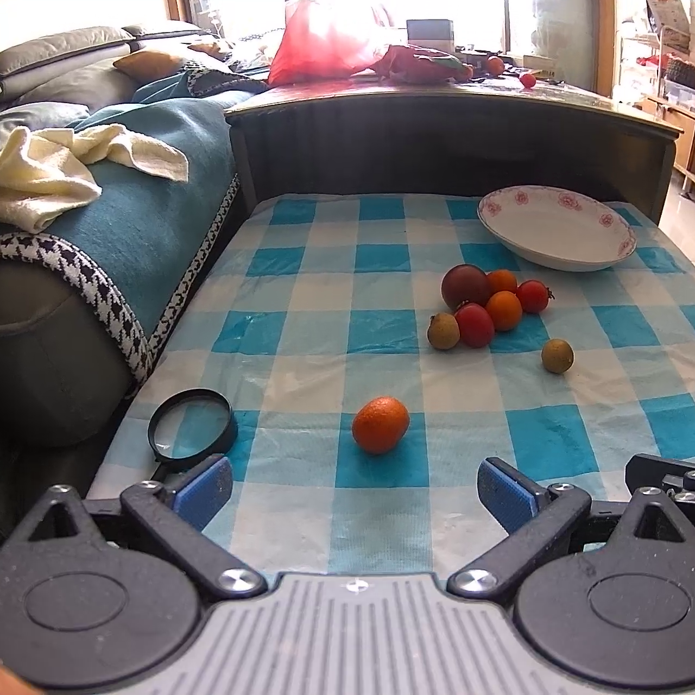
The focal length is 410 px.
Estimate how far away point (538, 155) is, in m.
0.444
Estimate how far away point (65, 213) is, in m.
0.218
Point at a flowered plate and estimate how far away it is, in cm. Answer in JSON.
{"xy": [556, 228], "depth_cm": 41.2}
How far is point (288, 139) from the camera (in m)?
0.453
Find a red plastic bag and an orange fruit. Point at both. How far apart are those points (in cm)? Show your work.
Red plastic bag: pixel (326, 42), depth ≈ 60.0 cm
Orange fruit: pixel (380, 424), depth ≈ 23.1 cm
Offset in the image plane ≈ 66.8 cm
Depth offset = 60.0 - 23.1 = 36.9 cm
Straight-line distance = √(offset in the image plane² + depth offset²) = √(66.8² + 36.9²) = 76.3 cm
